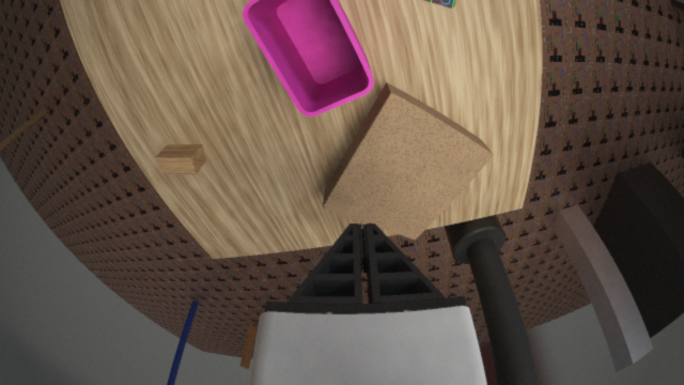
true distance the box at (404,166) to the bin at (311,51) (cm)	13.9
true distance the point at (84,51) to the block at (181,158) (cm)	21.8
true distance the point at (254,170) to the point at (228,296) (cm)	252.0
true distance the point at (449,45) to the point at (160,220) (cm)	207.4
